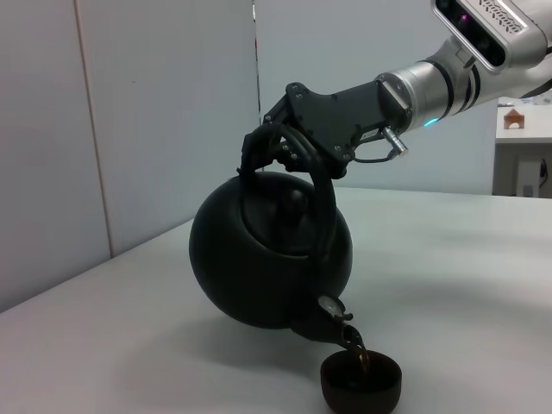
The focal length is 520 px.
Estimate the real-world distance between the teacup seen at column 360, row 382 and the spout seen at column 336, row 312. Give it in centimeters. Round it. Format: JSON Answer: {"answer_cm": 5}
What distance separates the teapot seen at column 260, row 259 from the camera, in centimeters? Round it. Format: JSON Answer: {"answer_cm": 36}
Work out how far the spot at column 506, row 156 is from the camera's viewpoint. Give it in centimeters. Round it. Format: JSON Answer: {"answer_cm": 171}
How far from the camera would you say the arched handle seen at column 324, row 188 is, in centimeters? Round it. Format: JSON Answer: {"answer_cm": 35}
Could you estimate how far the teacup seen at column 360, row 382 is from the camera, in centimeters? Round it. Format: JSON Answer: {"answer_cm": 36}
